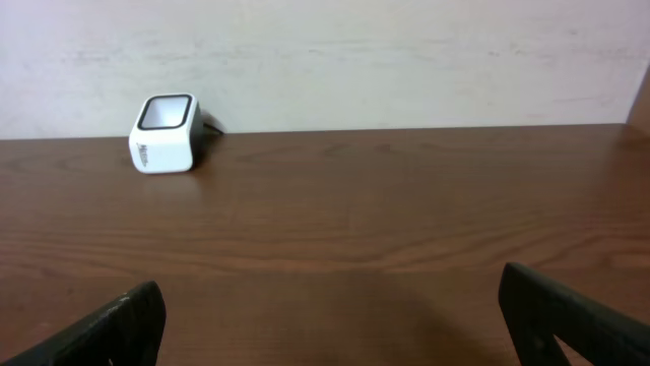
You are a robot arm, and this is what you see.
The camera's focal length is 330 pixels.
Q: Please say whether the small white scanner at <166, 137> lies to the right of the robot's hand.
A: No.
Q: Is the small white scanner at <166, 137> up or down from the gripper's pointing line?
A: Move down.
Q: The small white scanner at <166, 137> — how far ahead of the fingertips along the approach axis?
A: The small white scanner at <166, 137>: 0.378 m.
